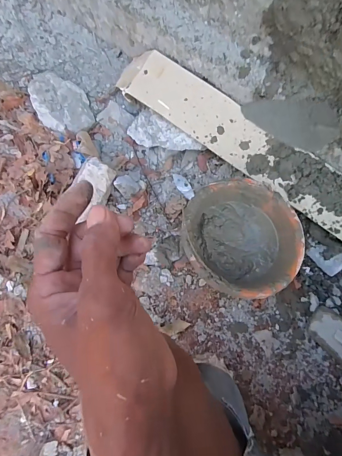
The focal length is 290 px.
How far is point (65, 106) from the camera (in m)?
0.806
